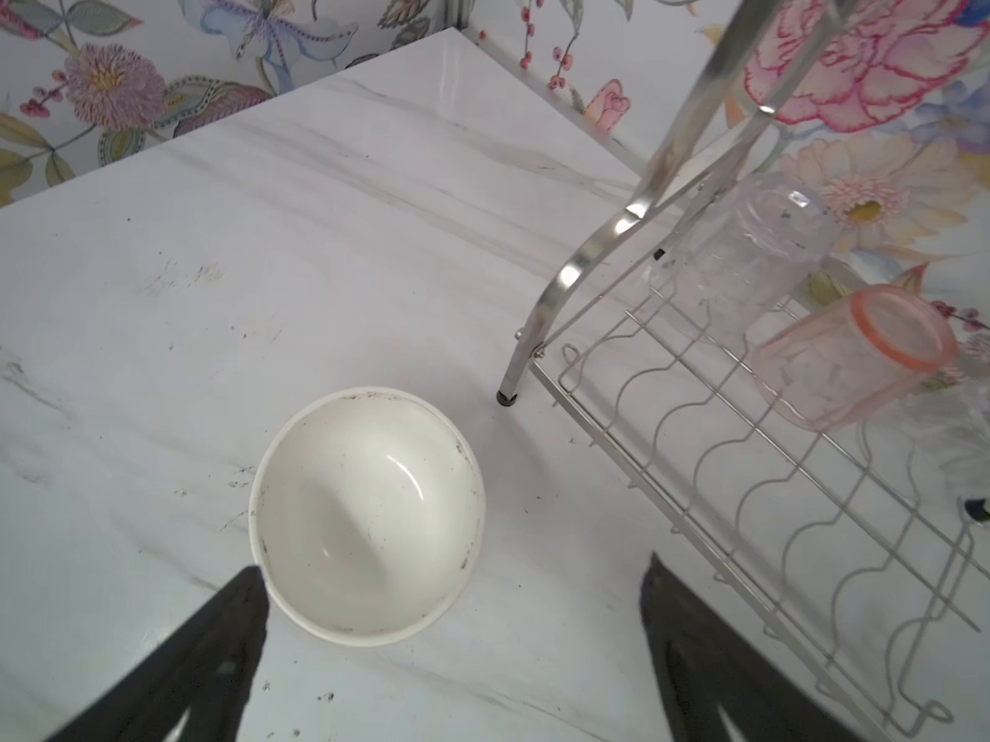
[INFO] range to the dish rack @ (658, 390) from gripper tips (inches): 12.7
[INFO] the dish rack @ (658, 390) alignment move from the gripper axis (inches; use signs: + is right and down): [7.3, 4.1]
